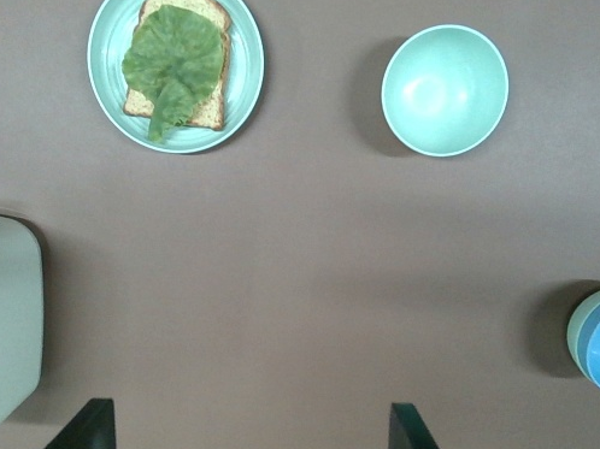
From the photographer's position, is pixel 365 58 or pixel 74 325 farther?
pixel 74 325

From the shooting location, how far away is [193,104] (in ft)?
1.711

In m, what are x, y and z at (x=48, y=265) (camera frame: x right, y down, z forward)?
(-0.325, 0.053, 0.587)

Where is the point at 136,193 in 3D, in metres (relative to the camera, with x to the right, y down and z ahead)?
(-0.203, -0.039, 0.575)

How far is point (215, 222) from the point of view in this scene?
0.583m

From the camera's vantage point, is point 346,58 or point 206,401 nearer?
point 346,58

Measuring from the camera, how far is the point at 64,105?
557mm

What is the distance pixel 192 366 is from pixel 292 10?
18.16 inches

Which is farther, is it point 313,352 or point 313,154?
point 313,352

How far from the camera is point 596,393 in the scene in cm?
62.9

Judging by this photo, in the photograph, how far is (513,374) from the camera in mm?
622

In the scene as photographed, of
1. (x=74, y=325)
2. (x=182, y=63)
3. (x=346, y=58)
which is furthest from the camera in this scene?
(x=74, y=325)

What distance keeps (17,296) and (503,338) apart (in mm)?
602

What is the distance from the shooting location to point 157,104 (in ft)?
1.726

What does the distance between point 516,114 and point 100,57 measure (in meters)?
0.491

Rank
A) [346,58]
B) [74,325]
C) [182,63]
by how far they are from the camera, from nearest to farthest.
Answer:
1. [182,63]
2. [346,58]
3. [74,325]

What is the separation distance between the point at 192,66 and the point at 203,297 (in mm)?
280

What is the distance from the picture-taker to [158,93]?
1.733 ft

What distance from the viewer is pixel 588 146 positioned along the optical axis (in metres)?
0.577

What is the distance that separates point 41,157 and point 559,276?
0.667m

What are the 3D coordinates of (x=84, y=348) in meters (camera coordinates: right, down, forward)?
(-0.290, 0.167, 0.606)

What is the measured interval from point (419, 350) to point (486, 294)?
0.112 metres

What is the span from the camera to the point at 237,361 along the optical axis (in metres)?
0.612
